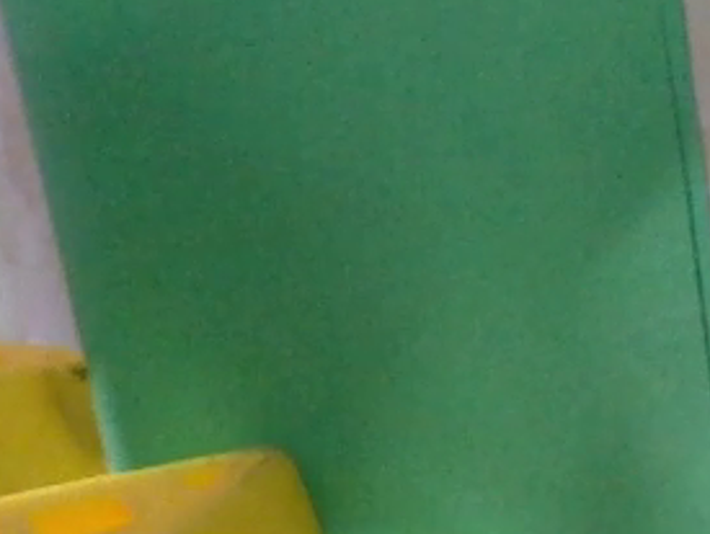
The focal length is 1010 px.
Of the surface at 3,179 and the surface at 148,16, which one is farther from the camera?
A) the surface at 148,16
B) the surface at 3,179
B
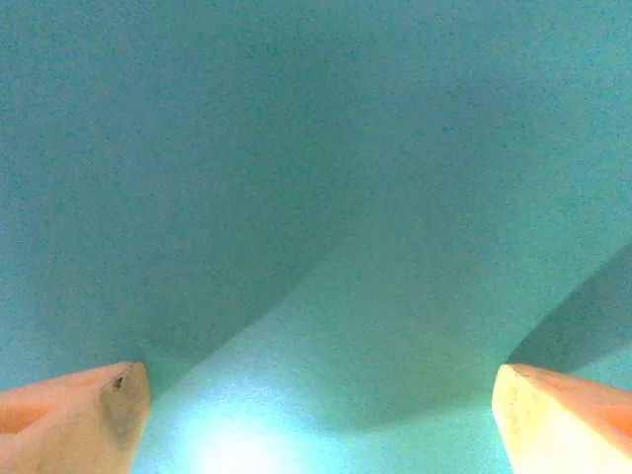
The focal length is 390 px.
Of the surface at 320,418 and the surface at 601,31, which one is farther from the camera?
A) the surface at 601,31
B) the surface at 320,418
B
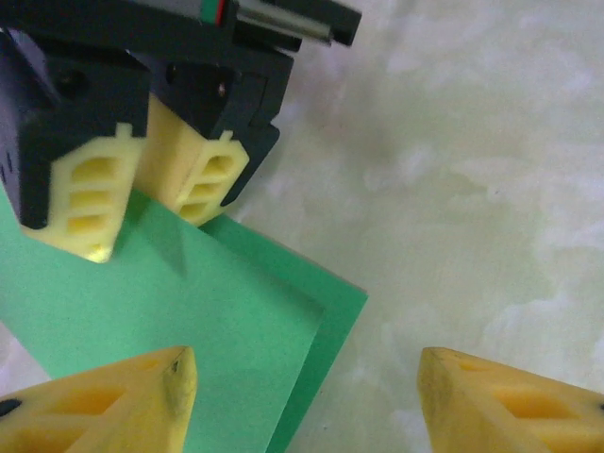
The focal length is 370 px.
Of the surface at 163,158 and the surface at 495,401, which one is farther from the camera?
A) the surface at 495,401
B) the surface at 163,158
B
